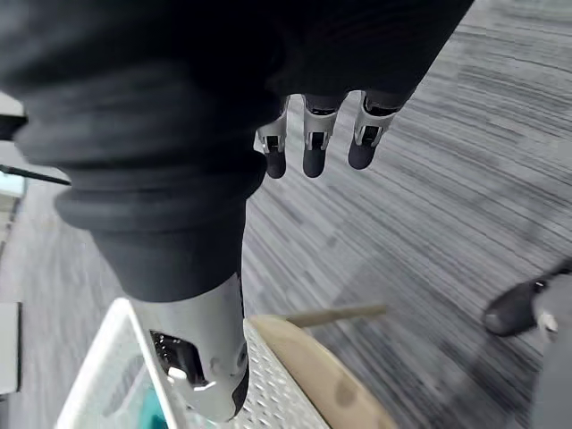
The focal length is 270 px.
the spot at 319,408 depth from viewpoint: 23.2 cm.
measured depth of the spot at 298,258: 78.7 cm.
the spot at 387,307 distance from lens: 60.6 cm.
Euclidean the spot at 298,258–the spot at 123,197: 75.2 cm.
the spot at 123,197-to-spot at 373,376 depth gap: 54.6 cm.
